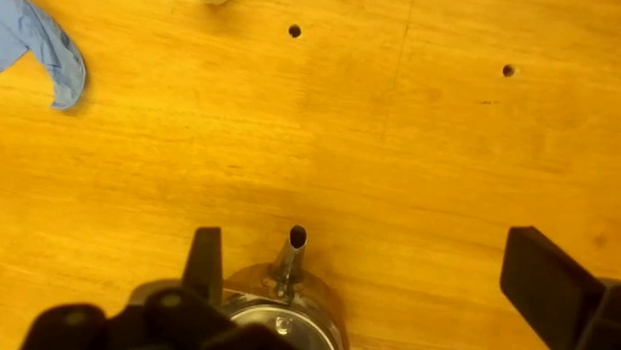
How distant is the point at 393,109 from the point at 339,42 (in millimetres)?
64

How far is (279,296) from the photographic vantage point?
353mm

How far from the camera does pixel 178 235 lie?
16.56 inches

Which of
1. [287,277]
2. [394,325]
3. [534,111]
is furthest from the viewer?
[394,325]

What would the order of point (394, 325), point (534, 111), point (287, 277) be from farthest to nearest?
point (394, 325), point (534, 111), point (287, 277)

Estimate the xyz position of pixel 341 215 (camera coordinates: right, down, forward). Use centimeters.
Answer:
(2.4, 3.2, 42.0)

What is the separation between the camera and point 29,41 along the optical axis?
37.6 cm

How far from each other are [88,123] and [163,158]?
64mm

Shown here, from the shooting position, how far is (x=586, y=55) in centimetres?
39.9

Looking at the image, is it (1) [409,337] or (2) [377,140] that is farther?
(1) [409,337]

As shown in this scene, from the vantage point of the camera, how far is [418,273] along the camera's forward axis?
0.430m

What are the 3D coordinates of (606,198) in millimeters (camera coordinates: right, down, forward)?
(224, 18, 420)

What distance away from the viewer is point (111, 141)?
1.332ft

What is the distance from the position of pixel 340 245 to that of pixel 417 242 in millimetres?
61

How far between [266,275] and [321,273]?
0.061m

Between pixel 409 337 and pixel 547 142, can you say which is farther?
pixel 409 337

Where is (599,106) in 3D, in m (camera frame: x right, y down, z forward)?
(0.211, -0.050, 0.406)

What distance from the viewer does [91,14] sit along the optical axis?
1.278 feet

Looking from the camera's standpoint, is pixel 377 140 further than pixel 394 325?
No

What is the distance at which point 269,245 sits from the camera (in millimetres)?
423

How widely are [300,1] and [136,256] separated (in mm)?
238

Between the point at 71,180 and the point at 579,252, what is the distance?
1.327 ft

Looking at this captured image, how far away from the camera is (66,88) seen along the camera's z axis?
0.382 metres
